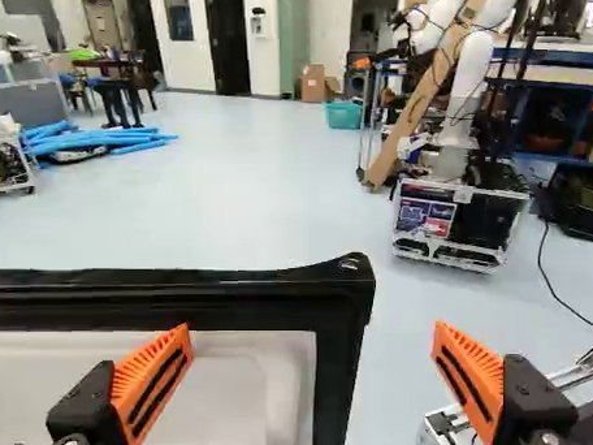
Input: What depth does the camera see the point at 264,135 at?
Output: 13 ft
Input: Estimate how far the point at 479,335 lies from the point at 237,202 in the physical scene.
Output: 6 ft
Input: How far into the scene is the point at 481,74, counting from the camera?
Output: 4 ft
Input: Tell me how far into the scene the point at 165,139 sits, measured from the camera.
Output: 13 ft
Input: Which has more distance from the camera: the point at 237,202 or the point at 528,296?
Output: The point at 237,202
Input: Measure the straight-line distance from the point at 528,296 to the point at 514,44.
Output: 4 ft
